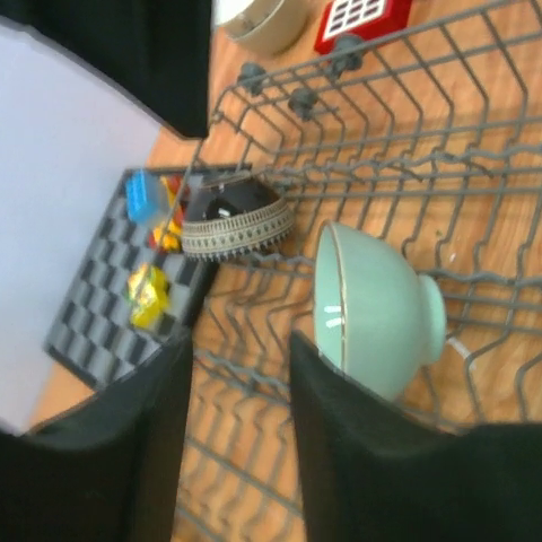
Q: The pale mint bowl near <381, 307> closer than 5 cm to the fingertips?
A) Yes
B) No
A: B) No
